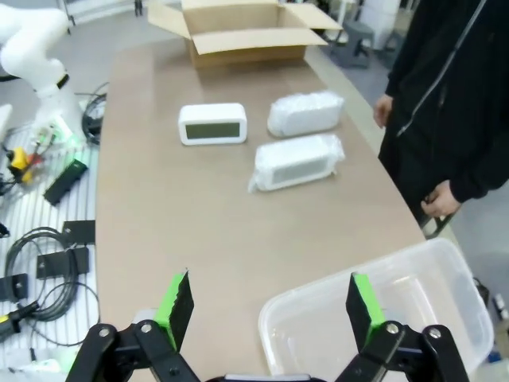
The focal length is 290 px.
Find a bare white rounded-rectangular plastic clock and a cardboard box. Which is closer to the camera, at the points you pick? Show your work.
Bare white rounded-rectangular plastic clock: pixel (211, 123), depth ~ 54.6 cm
Cardboard box: pixel (223, 20), depth ~ 88.0 cm
Comparison: 54.6 < 88.0
Answer: bare white rounded-rectangular plastic clock
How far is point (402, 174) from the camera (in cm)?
75.9
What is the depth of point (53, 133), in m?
0.716
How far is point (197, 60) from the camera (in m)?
0.731
